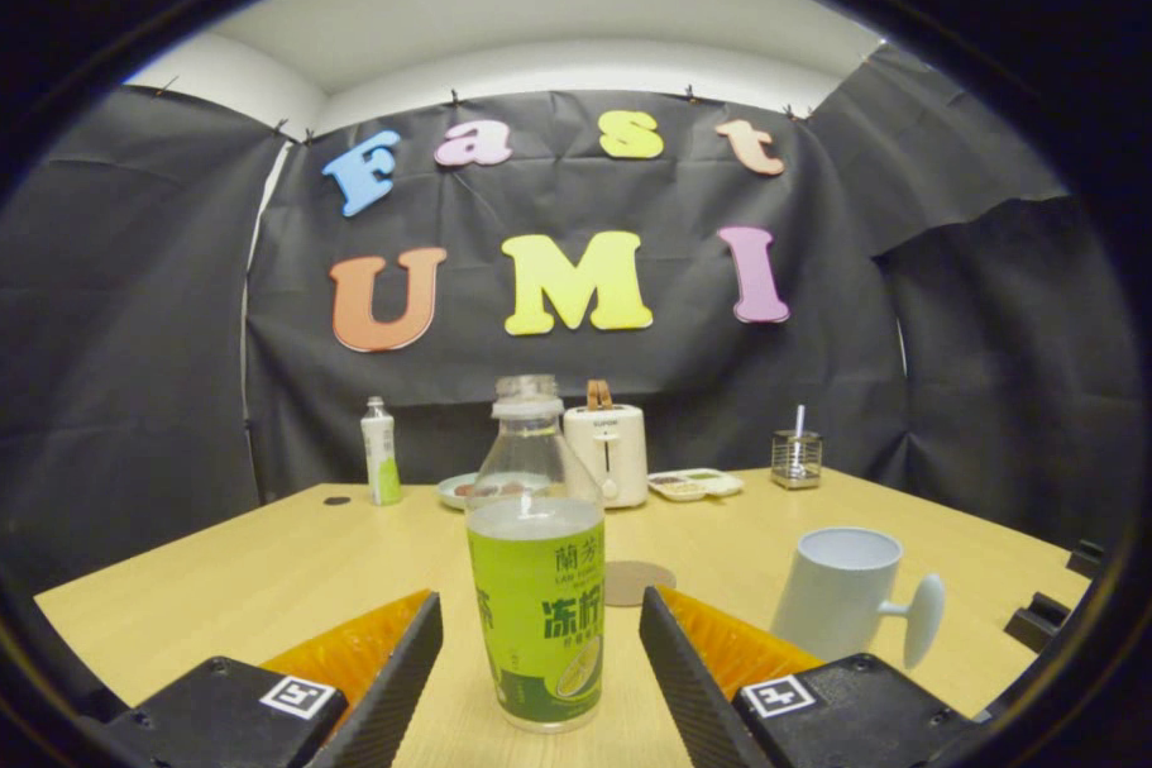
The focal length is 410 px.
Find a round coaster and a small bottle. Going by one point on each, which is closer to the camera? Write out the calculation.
Round coaster: pixel (627, 576), depth ≈ 37.0 cm
Small bottle: pixel (538, 497), depth ≈ 15.2 cm
Depths: 15.2 < 37.0
Answer: small bottle
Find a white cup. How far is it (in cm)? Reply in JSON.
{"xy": [835, 605], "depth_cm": 16.2}
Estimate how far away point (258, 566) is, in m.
0.368
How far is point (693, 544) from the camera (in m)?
0.437
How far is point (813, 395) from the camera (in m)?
0.841
